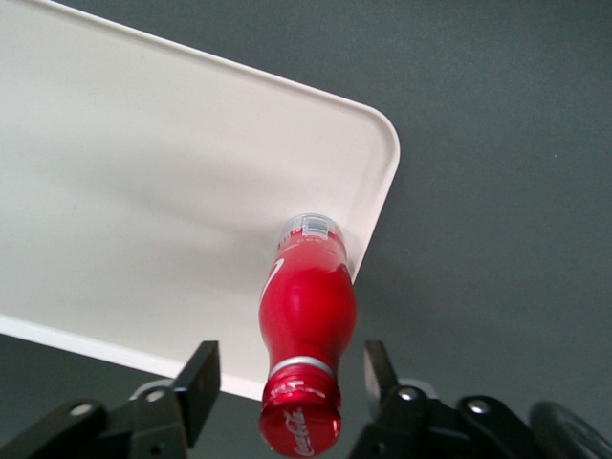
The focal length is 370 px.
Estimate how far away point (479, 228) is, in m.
0.295
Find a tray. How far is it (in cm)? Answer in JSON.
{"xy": [144, 190], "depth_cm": 28.4}
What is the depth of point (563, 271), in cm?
30.7
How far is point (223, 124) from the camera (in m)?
0.271
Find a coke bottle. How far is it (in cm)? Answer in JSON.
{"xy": [303, 335], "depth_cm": 14.3}
